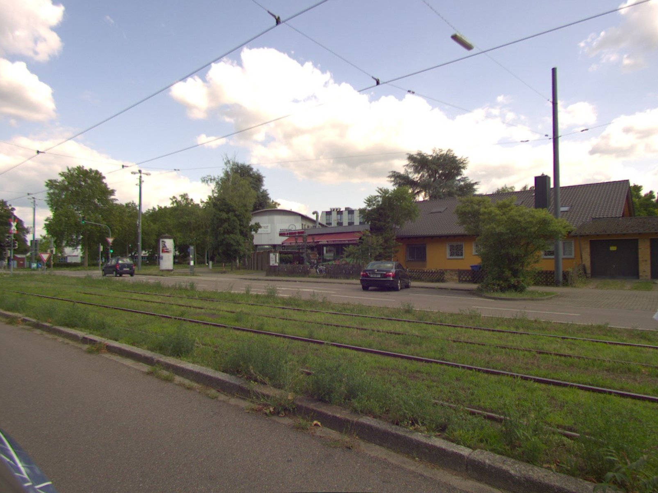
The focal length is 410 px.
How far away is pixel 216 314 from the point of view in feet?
35.6

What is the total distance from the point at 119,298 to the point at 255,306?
615cm

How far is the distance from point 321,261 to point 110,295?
2252cm

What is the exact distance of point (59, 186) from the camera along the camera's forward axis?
7339 cm

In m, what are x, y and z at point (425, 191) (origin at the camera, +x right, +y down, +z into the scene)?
(14.13, -7.83, 59.58)

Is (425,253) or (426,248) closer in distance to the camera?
(426,248)

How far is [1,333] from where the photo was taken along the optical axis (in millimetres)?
8037

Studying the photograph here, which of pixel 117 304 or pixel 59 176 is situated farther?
pixel 59 176

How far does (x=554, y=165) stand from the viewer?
20982 millimetres

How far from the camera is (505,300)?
50.6 feet

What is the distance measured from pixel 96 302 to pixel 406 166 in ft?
173

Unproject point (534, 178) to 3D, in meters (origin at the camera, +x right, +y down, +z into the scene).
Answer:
(16.05, -5.12, 31.66)

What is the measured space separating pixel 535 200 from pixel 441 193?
22.5 meters

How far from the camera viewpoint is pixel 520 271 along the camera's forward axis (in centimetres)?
1781

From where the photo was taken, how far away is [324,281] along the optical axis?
29836mm

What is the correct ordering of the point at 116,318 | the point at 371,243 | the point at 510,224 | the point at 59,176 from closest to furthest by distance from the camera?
the point at 116,318 → the point at 510,224 → the point at 371,243 → the point at 59,176

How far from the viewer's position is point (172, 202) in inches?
2796

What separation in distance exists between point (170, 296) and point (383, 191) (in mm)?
21545

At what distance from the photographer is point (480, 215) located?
19.6 meters

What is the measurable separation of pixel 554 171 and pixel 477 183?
45123 millimetres

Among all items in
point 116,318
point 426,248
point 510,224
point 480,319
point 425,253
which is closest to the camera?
point 480,319

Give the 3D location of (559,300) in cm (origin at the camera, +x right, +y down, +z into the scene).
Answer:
(872, 200, 1537)

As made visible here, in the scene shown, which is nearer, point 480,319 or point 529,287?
point 480,319
